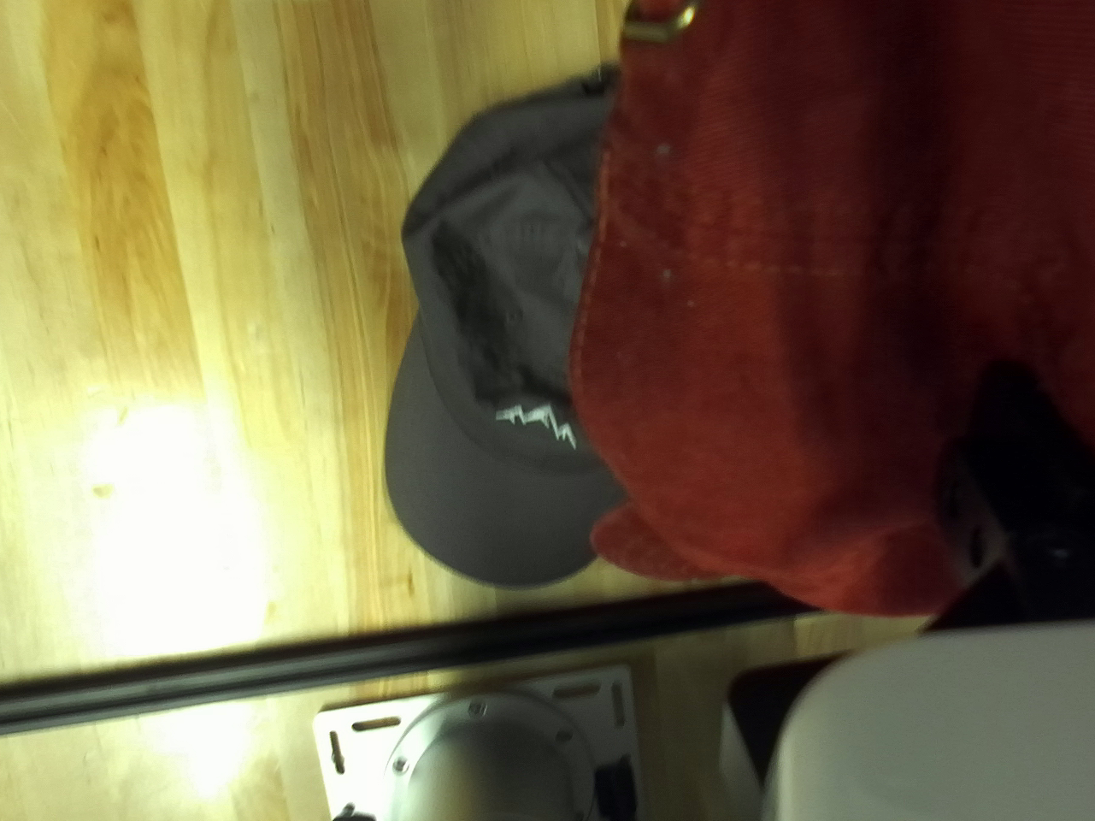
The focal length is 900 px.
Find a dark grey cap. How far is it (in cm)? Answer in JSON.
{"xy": [503, 488], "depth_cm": 50.5}
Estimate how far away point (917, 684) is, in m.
0.073
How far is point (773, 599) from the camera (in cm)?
55.2
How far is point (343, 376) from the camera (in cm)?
49.7
